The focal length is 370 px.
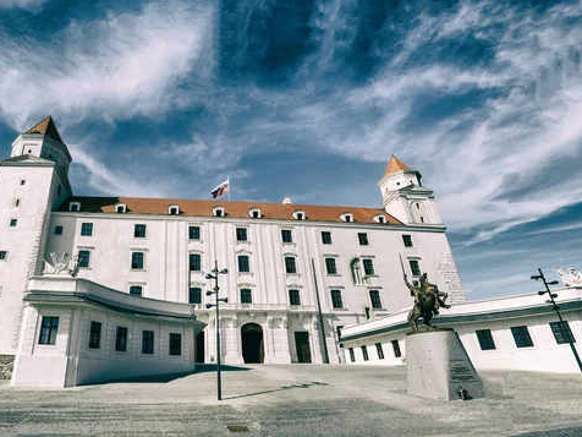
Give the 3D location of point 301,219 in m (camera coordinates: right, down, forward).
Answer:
(1.14, 0.19, 44.10)

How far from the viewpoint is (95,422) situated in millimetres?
10331

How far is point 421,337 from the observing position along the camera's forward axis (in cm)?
1571

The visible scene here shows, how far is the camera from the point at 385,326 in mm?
32073

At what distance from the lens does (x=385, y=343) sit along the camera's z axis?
32144 millimetres

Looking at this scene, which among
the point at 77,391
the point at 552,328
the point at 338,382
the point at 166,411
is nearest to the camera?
the point at 166,411

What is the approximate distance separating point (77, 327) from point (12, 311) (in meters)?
16.3

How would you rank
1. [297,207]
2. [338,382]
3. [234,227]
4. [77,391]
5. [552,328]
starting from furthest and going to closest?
[297,207] → [234,227] → [552,328] → [338,382] → [77,391]

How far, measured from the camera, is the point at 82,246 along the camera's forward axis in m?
34.9

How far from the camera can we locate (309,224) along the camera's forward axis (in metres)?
43.4

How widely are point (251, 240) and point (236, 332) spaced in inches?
406

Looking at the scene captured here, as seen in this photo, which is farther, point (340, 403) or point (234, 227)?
point (234, 227)

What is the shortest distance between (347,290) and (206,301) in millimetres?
15260

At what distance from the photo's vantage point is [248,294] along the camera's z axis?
37.3m

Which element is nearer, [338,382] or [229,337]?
[338,382]

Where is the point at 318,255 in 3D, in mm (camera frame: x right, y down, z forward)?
(2996, 4182, 41711)

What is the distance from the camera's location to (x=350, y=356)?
36946 millimetres

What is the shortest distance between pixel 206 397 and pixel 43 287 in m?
10.6

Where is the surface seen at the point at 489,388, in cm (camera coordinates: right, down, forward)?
(891, 769, 1742)

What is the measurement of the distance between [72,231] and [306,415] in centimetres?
3279

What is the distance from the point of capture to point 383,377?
21.8 m

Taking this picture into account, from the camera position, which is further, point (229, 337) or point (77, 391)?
point (229, 337)

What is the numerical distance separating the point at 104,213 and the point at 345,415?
3384 cm
